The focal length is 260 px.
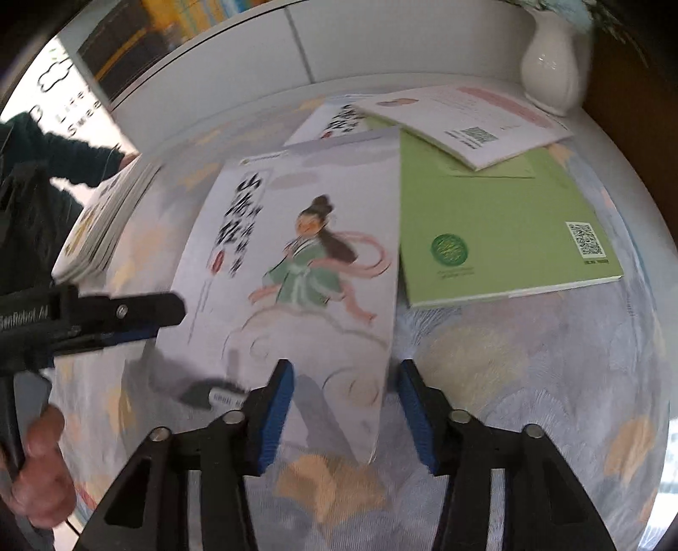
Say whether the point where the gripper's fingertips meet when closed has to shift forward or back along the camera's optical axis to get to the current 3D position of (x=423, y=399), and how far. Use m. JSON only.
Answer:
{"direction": "back", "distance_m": 0.043}

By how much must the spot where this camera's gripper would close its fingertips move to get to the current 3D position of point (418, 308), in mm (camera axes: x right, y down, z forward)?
(40, -28, 1)

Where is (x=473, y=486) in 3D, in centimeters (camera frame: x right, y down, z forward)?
(3.3, 4.7, 4.4)

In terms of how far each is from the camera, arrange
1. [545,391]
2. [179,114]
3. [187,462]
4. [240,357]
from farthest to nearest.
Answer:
1. [179,114]
2. [240,357]
3. [545,391]
4. [187,462]

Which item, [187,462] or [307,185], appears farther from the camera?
[307,185]

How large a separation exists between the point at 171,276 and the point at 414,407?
21.3 centimetres

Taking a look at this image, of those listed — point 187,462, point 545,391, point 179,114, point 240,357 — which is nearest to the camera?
point 187,462

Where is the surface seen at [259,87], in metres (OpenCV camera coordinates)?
(-0.163, -0.416, 0.386)

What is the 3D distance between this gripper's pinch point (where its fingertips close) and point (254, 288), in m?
0.077

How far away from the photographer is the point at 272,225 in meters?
0.179

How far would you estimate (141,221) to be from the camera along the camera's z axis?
0.813 ft

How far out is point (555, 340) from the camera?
0.102 metres

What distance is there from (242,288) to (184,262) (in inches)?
2.98

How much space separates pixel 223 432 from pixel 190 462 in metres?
0.017

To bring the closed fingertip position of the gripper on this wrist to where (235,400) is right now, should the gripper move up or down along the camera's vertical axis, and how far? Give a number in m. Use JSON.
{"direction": "down", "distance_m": 0.030}

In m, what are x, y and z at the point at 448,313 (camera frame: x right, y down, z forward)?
(0.057, 0.011, 0.127)

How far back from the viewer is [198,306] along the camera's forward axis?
17.2 centimetres

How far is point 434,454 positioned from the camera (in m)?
0.063

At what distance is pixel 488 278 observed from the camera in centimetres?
12.2

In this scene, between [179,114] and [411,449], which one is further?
[179,114]

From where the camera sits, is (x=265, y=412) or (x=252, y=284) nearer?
(x=265, y=412)

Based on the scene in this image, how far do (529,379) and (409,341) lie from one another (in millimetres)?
69

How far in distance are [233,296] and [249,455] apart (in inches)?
4.84

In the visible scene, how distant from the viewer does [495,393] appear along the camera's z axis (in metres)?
0.104

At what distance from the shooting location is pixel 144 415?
0.507ft

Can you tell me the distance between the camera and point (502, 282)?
0.119 meters
